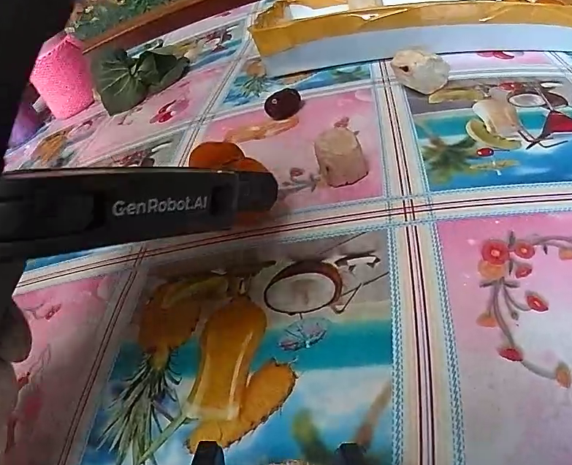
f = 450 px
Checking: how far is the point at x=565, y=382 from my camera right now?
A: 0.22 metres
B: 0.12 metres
B

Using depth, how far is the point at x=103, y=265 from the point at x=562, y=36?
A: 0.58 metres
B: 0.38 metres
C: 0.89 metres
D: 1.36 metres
B

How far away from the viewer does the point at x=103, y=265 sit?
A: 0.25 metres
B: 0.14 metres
A

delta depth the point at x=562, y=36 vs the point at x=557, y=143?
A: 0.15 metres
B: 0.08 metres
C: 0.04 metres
B

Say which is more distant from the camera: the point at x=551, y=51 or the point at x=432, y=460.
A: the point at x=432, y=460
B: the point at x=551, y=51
B

